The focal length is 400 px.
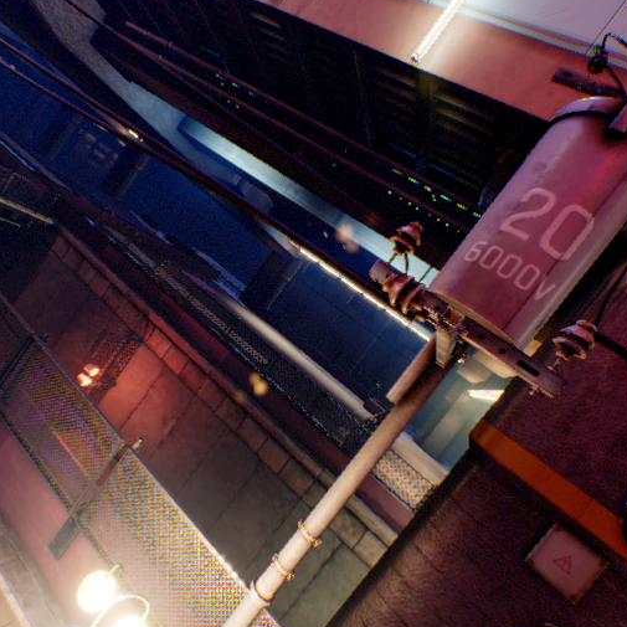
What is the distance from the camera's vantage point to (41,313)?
2011 cm

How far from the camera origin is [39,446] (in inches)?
202

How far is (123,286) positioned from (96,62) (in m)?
9.15

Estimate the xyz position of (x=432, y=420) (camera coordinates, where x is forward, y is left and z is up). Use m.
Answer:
(34.16, -10.08, -9.17)

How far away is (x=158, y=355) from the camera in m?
17.6

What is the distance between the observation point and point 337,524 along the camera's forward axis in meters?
14.1

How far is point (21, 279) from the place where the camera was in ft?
68.8

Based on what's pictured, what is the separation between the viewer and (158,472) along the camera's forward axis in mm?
16514

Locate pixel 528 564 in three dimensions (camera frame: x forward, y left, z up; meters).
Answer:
(4.63, -2.47, -2.90)

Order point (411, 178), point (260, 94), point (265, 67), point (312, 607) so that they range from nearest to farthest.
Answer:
point (411, 178) → point (265, 67) → point (260, 94) → point (312, 607)

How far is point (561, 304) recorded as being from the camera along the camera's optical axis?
6835mm

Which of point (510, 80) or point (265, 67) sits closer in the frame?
point (510, 80)

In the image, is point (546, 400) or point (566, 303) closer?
point (546, 400)

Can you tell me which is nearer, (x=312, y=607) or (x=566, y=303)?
(x=566, y=303)

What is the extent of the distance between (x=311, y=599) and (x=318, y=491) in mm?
3671

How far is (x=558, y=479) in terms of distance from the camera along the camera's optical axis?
4805 millimetres

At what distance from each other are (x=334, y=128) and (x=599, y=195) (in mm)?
9879

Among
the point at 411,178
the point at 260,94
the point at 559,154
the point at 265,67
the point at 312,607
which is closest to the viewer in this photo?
the point at 559,154

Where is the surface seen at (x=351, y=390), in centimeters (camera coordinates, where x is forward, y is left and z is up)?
(3685, -349, -720)

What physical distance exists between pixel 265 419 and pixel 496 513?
1132cm

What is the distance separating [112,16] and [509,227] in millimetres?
18562

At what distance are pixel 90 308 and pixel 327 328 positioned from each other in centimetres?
3312

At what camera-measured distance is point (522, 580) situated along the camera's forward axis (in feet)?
15.6
